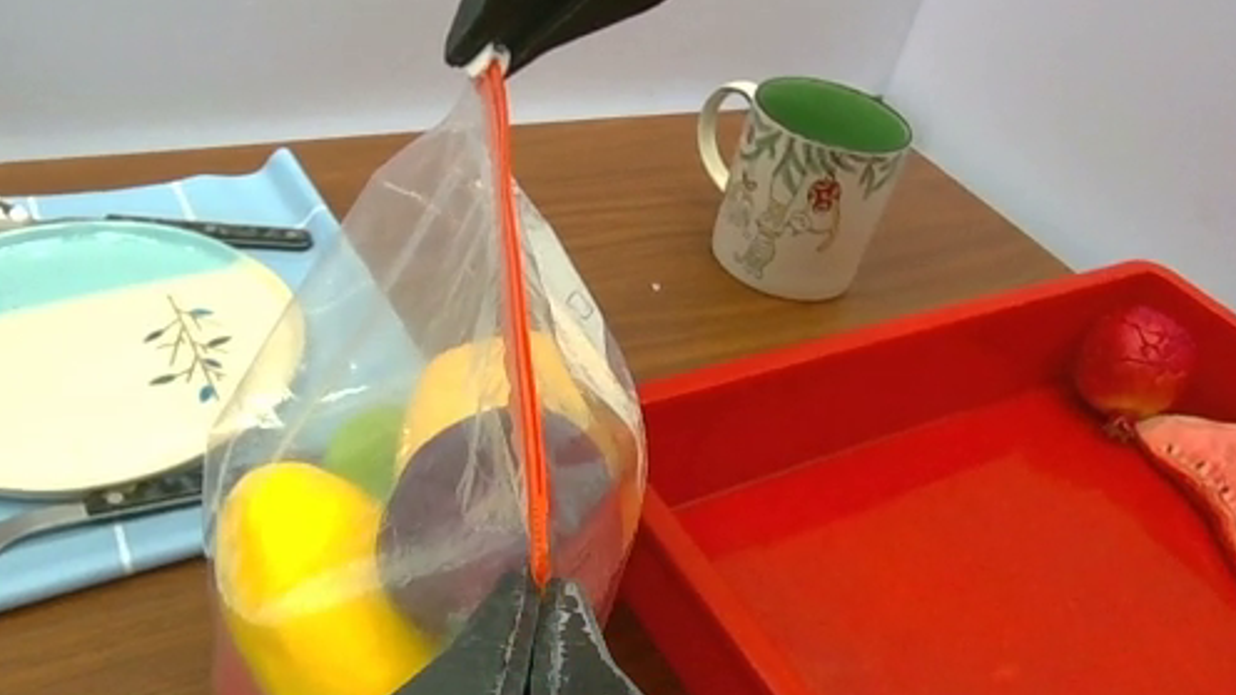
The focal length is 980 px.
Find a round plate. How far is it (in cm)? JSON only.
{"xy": [68, 357], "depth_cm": 47.3}
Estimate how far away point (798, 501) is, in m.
0.500
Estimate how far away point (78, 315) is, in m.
0.497
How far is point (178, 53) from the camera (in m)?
0.623
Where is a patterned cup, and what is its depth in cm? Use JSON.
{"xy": [821, 153], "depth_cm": 57.2}
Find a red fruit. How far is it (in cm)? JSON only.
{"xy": [1137, 352], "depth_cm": 56.5}
